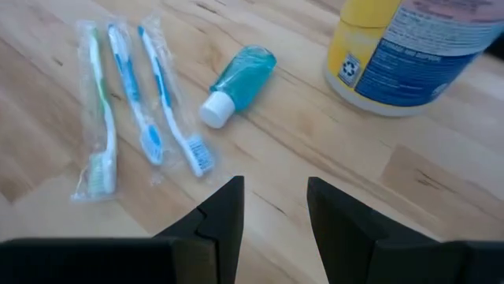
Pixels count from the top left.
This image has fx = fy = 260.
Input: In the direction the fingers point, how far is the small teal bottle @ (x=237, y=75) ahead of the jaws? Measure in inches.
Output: 4.9 in
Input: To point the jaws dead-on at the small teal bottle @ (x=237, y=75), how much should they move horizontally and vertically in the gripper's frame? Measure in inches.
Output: left: 0.9 in; up: 1.3 in
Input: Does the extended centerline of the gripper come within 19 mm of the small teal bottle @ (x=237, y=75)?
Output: no
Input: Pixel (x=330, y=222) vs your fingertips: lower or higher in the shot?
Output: lower
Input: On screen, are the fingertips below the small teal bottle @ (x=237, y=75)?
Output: yes
